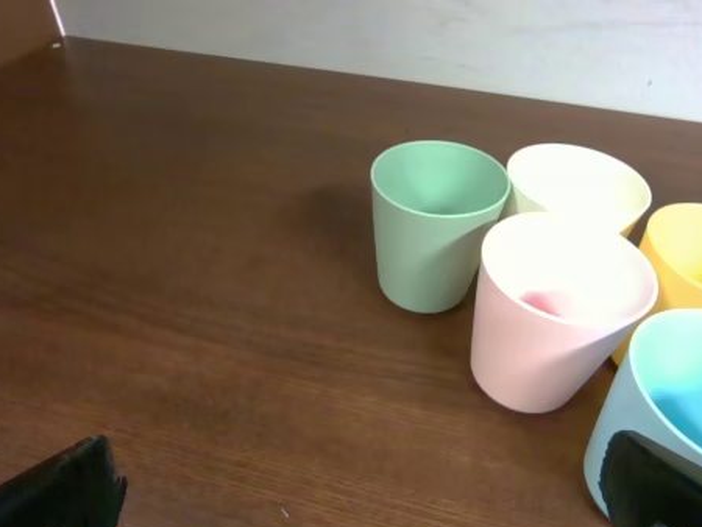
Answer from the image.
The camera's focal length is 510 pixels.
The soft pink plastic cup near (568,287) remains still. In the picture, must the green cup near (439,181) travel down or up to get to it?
down

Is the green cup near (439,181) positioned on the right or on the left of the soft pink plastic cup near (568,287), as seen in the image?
left

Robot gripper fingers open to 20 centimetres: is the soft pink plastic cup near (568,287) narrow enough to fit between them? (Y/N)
Y

